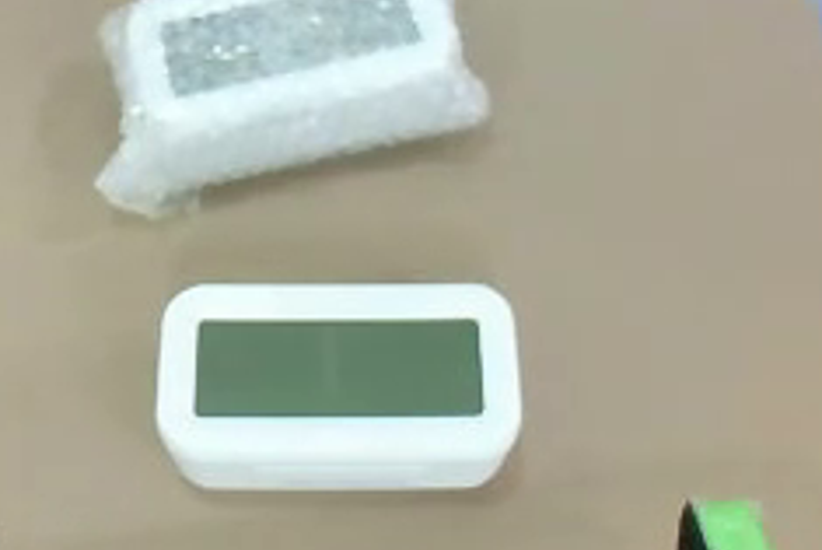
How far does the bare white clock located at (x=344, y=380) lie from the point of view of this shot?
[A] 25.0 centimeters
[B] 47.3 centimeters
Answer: [B] 47.3 centimeters
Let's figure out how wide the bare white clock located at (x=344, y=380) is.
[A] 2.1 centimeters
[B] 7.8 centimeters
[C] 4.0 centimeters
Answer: [B] 7.8 centimeters
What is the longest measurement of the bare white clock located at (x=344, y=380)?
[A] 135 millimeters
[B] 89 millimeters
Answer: [A] 135 millimeters
